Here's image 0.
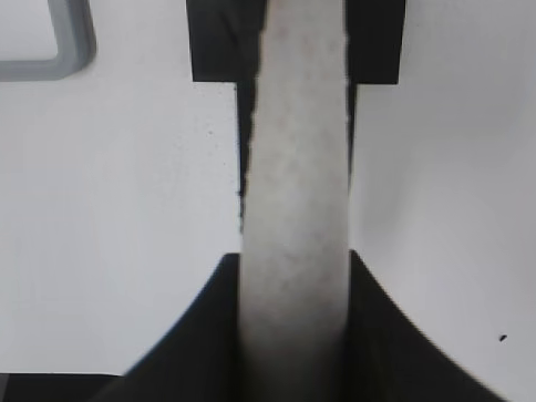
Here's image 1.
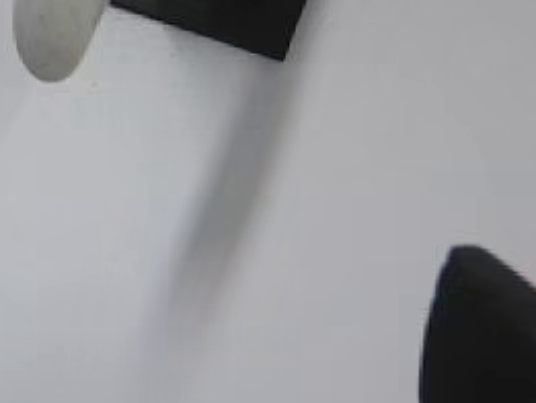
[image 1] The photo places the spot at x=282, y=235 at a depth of 345 mm.
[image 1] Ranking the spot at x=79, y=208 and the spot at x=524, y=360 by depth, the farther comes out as the spot at x=79, y=208.
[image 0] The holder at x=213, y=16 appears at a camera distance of 196 mm.
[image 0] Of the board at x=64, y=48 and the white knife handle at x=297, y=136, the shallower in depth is the white knife handle.
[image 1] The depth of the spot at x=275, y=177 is 351 mm.
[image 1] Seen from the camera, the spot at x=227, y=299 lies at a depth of 339 mm.
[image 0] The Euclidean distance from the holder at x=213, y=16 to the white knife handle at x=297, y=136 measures 112 mm.
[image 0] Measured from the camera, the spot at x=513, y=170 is 225 mm away.
